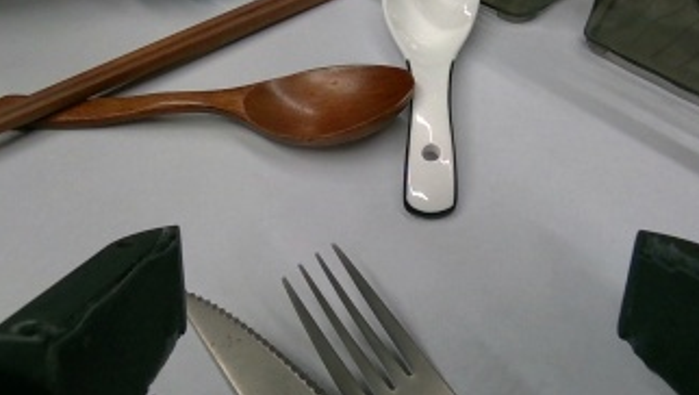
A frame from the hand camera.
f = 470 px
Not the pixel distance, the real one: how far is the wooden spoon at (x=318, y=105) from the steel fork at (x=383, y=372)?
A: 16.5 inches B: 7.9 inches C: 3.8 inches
C
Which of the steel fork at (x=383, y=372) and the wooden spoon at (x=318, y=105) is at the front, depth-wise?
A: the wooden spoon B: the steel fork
B
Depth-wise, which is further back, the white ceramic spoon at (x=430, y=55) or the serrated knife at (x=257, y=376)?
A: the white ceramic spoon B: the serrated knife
A
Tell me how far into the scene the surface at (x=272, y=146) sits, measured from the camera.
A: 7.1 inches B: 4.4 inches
A
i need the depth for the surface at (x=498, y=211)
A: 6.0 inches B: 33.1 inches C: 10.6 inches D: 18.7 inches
A
